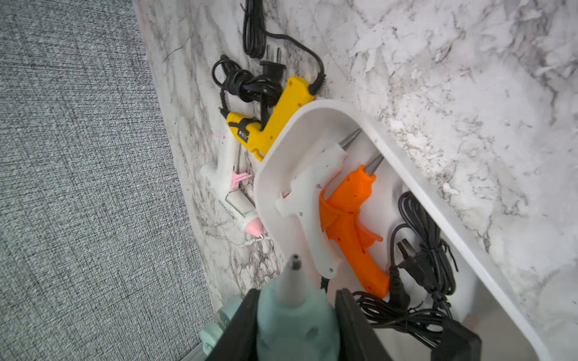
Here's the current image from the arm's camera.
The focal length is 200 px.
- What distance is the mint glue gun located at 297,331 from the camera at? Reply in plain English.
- The mint glue gun located at 297,331 lies at roughly 2.7in from the camera.
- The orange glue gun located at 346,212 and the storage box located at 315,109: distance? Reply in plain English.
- In the real scene, the orange glue gun located at 346,212 and the storage box located at 315,109 are separated by 4.1in, point to point.
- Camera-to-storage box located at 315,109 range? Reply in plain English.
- Measured from the camera, the storage box located at 315,109 is 6.2in away.
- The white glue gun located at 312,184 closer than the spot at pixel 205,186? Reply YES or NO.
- YES
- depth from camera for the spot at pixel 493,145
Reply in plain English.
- From the viewpoint of this photo, the spot at pixel 493,145 is 5.7in away.
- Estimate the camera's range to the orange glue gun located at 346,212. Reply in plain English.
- From the lens, the orange glue gun located at 346,212 is about 8.2in away.
